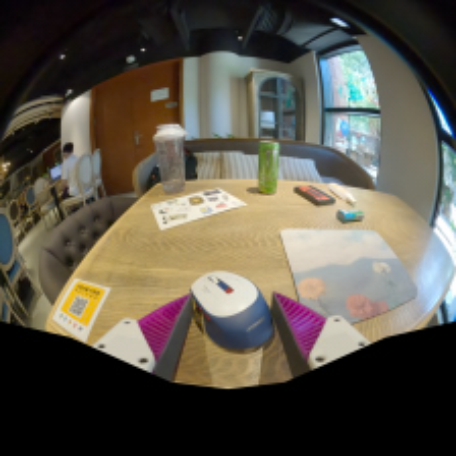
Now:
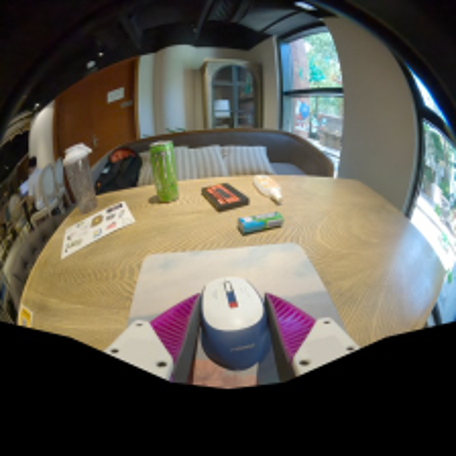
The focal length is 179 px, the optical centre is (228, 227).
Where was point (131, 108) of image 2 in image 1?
[176, 110]
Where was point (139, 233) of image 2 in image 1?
[258, 213]
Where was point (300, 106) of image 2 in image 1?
[340, 124]
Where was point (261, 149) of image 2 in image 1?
[311, 162]
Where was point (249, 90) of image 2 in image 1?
[290, 103]
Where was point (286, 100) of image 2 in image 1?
[327, 117]
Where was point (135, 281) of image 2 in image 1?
[282, 247]
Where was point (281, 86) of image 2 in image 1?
[323, 102]
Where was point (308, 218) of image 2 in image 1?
[375, 217]
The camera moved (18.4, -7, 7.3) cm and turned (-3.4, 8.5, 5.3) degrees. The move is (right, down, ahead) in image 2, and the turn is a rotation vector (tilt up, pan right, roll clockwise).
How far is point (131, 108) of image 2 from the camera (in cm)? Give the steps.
In image 1: (176, 110)
Lens distortion: too large to triangulate
Depth ~ 209.8 cm
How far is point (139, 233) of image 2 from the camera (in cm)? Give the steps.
In image 1: (258, 213)
Lens distortion: too large to triangulate
Depth ~ 32.9 cm
